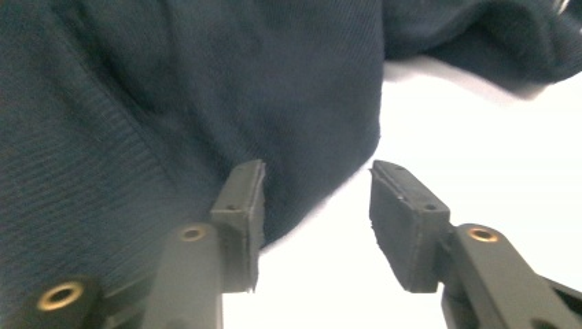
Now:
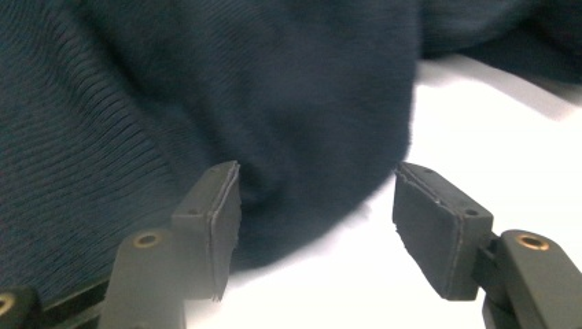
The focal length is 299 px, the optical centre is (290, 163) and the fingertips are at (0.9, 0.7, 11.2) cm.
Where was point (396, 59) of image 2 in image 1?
[365, 60]
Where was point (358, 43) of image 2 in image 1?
[332, 46]
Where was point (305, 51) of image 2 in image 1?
[285, 55]
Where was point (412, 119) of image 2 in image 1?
[379, 113]
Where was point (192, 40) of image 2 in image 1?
[183, 51]
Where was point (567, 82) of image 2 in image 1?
[517, 79]
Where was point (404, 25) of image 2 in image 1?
[370, 28]
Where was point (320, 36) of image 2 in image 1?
[298, 41]
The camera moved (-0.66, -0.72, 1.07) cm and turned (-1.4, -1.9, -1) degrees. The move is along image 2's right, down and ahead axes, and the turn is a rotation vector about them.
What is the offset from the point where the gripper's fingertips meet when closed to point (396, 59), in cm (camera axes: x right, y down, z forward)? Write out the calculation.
Match in image 1: (365, 60)
Lens distortion: small
With the camera's turn undone = (365, 60) rotated by (1.4, 1.9, 1) degrees = (378, 52)
Shift in x = 378 - 396 = -18 px
Pixels from centre = 378 - 290 = 88 px
Depth = (focal length * move right - pixels from centre * move ahead) / shift = (299 * (-0.66) - 88 * 1.07) / (-18) = (-197.34 - 94.16) / (-18) = -291.5 / (-18) = 16.2 cm
Right of the camera = (x - centre x) * depth / focal length = (396 - 290) * 16.2 / 299 = 5.7 cm
Down from the camera = (y - centre y) * depth / focal length = (59 - 163) * 16.2 / 299 = -5.6 cm
From the fingertips = (right, down, depth) - fingertips = (5.7, -5.6, 16.2) - (0.9, 0.7, 11.2) = (4.8, -6.3, 5.0) cm
If I closed now, would that point be between the fingertips? no
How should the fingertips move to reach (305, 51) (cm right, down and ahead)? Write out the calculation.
Match in image 1: (285, 55)
Lens distortion: small
With the camera's turn undone = (285, 55) rotated by (1.4, 1.9, 1) degrees = (297, 47)
Shift in x = 297 - 305 = -8 px, too small to triangulate
Depth by eye ~ 16.3 cm
Right of the camera = (x - centre x) * depth / focal length = (305 - 290) * 16.3 / 299 = 0.8 cm
Down from the camera = (y - centre y) * depth / focal length = (51 - 163) * 16.3 / 299 = -6.1 cm
From the fingertips = (right, down, depth) - fingertips = (0.8, -6.1, 16.3) - (0.9, 0.7, 11.2) = (-0.1, -6.8, 5.1) cm
If I closed now, would that point be between the fingertips? no
